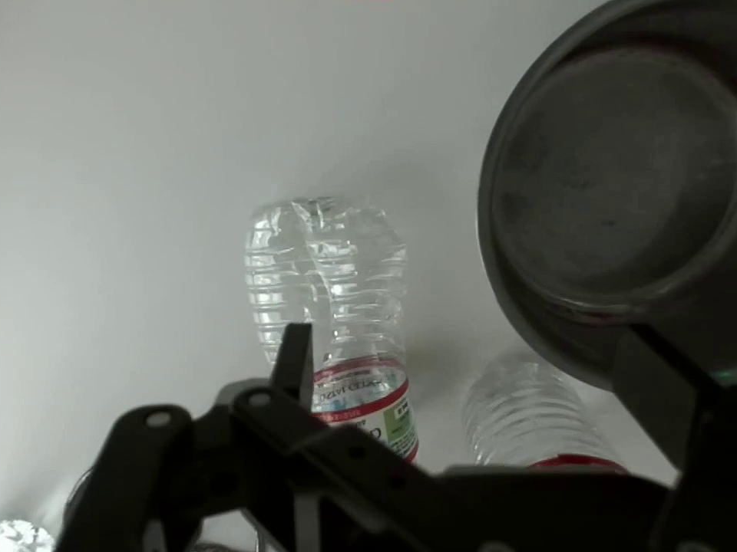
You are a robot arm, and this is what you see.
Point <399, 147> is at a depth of 286 mm.
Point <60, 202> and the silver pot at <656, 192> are 310 mm apart.
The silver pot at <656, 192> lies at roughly 280 mm from the camera.
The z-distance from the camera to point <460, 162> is 286 mm.
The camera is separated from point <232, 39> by 277 mm.
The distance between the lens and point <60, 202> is 303 mm.
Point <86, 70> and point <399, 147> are 164 mm apart.
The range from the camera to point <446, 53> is 274 mm.
